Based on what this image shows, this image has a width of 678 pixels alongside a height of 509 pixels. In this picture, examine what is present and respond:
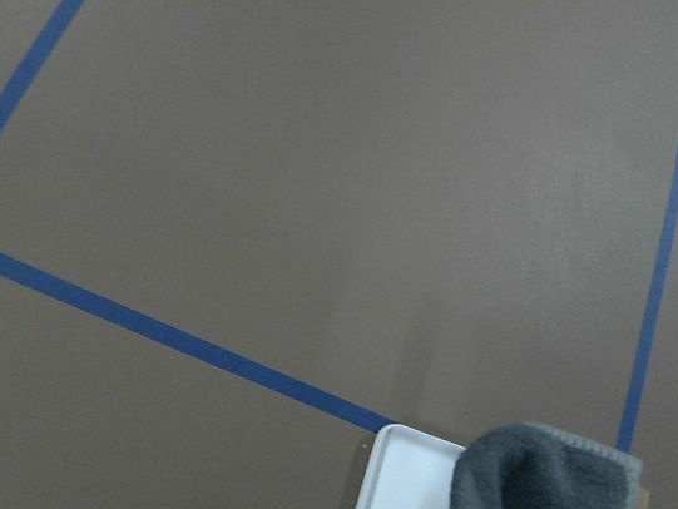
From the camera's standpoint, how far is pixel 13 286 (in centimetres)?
28.7

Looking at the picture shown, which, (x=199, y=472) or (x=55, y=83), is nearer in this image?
(x=199, y=472)

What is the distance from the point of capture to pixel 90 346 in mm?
291

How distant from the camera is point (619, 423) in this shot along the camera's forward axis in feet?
1.185

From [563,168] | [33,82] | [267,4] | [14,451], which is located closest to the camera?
[14,451]

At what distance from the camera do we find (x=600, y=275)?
38.2 centimetres

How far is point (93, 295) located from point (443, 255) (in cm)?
19.8

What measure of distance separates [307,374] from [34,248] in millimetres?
154

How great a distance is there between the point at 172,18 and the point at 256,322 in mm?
184

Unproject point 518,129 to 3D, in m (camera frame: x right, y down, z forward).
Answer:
(0.120, -0.083, 0.390)

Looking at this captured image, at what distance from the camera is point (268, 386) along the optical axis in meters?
0.309

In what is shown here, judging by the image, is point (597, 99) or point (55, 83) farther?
point (597, 99)

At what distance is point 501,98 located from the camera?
39.2cm

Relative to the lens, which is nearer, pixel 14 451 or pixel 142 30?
pixel 14 451

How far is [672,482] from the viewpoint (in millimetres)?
362

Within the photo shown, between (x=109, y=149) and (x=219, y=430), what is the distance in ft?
0.525

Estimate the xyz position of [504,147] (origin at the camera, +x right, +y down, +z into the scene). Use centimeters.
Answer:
(10.9, -7.1, 38.4)

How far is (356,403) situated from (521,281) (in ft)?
0.432

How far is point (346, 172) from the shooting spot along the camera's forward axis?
349 mm

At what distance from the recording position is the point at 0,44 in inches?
12.27

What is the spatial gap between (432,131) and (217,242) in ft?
0.508

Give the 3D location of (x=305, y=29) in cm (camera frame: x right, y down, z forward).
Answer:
(-2.1, -13.9, 36.4)

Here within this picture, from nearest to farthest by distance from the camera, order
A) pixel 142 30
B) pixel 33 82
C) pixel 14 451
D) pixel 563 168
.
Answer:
pixel 14 451
pixel 33 82
pixel 142 30
pixel 563 168
